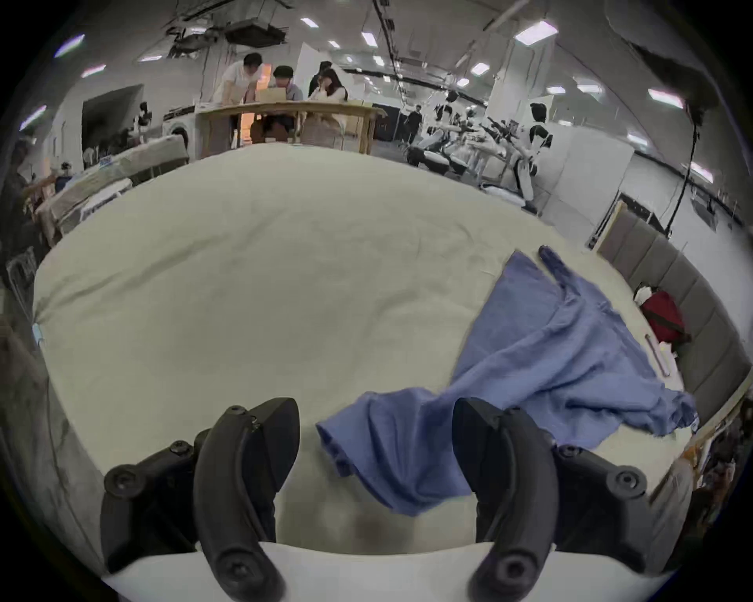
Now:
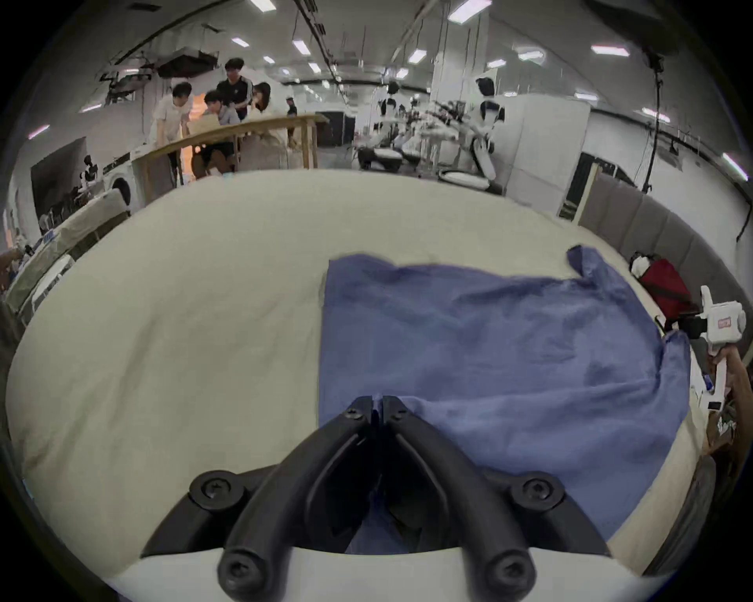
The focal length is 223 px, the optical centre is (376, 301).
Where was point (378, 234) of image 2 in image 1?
[427, 205]
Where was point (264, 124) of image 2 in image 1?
[328, 107]
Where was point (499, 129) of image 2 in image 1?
[543, 155]
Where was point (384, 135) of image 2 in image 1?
[435, 139]
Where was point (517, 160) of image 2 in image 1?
[557, 188]
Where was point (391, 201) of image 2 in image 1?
[437, 191]
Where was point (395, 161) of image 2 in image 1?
[442, 166]
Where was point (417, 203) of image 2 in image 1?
[456, 197]
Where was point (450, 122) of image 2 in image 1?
[499, 139]
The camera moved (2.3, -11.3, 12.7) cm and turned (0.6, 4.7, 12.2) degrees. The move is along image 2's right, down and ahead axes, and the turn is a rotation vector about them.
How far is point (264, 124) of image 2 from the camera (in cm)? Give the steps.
Same point in image 1: (328, 107)
Lens distortion: too large to triangulate
Depth by eye ≈ 108.5 cm
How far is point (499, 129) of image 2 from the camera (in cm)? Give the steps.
Same point in image 1: (543, 155)
Lens distortion: too large to triangulate
Depth by eye ≈ 241.5 cm
